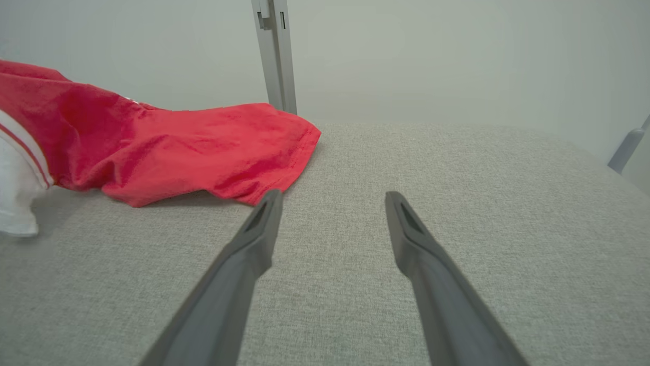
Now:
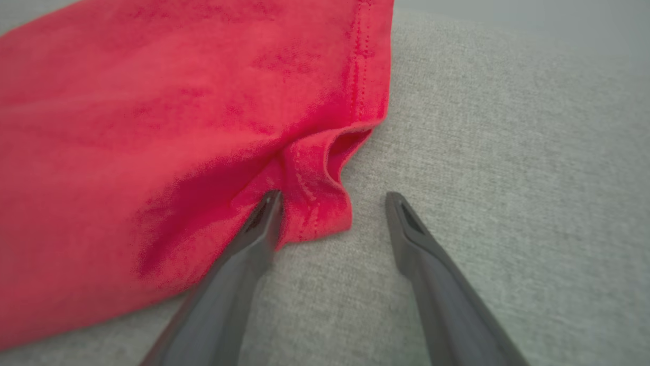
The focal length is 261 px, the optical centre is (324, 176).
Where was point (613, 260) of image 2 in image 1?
[364, 187]
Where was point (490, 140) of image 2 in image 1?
[325, 161]
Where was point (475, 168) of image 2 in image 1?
[318, 170]
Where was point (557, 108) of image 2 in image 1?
[357, 148]
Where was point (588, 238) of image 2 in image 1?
[356, 183]
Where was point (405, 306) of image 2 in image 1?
[288, 208]
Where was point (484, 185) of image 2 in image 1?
[320, 174]
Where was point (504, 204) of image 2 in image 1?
[326, 178]
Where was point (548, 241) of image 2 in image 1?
[341, 185]
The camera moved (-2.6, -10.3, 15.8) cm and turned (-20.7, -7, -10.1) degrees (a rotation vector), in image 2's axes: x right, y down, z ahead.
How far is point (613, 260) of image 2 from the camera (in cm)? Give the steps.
In image 1: (364, 187)
Lens distortion: too large to triangulate
Depth ~ 8.9 cm
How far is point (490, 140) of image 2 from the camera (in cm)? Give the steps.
In image 1: (325, 161)
Lens distortion: small
Without the rotation = (325, 161) rotated by (20.7, 7, 10.1) degrees = (371, 63)
Shift in x = 371 - 490 = -119 px
Pixels from centre = 371 - 324 = 47 px
Depth = (focal length * move right - pixels from centre * move ahead) / shift = (261 * (-2.6) - 47 * 15.8) / (-119) = (-678.6 - 742.6) / (-119) = -1421.2 / (-119) = 11.9 cm
